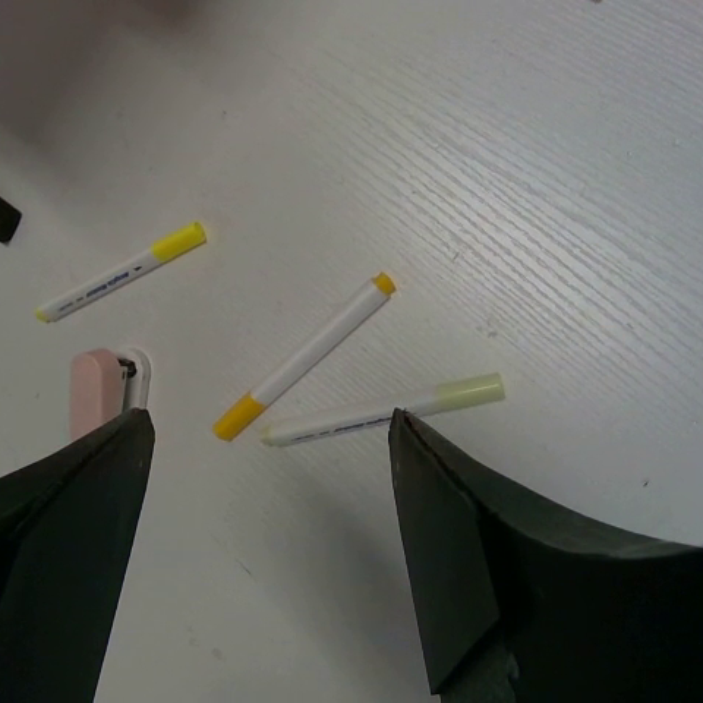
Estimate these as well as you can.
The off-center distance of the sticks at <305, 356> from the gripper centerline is 11 mm right.
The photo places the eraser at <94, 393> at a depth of 300 mm.
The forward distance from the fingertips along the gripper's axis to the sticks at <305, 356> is 108 mm.
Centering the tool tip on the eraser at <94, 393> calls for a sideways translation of 99 mm left.
